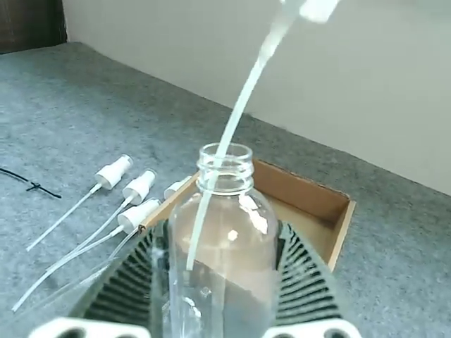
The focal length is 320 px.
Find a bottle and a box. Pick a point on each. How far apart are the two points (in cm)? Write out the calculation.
Bottle: at (224, 298), depth ≈ 10.9 cm
Box: at (318, 211), depth ≈ 35.3 cm
Offset in the image plane ≈ 9.8 cm
Depth offset = 35.3 − 10.9 = 24.4 cm
Straight-line distance = √(offset in the image plane² + depth offset²) = √(9.8² + 24.4²) = 26.3 cm
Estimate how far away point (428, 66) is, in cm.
37.1
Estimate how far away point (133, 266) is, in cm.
9.1
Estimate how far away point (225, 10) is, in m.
0.472
